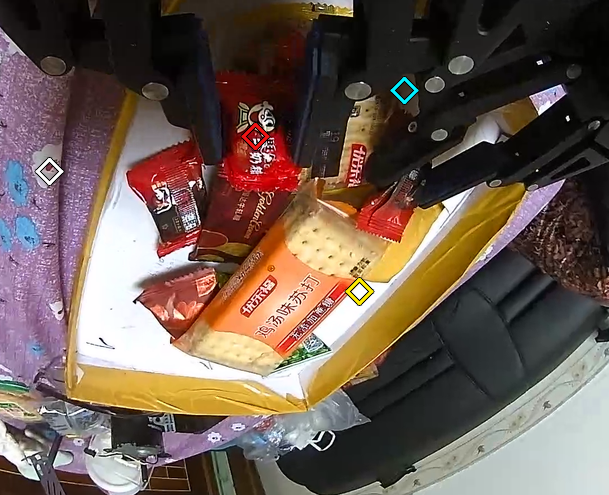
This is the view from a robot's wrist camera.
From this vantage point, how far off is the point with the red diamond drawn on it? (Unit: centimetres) The range from the camera to the point with the red diamond drawn on it is 10.9 cm.
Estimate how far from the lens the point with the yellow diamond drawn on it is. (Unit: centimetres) The estimated depth of the point with the yellow diamond drawn on it from the camera is 27.1 cm.
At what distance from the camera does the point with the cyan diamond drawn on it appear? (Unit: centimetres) In camera coordinates, the point with the cyan diamond drawn on it has a depth of 15.5 cm.
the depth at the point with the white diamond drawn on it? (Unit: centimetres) The distance from the camera to the point with the white diamond drawn on it is 11.0 cm.
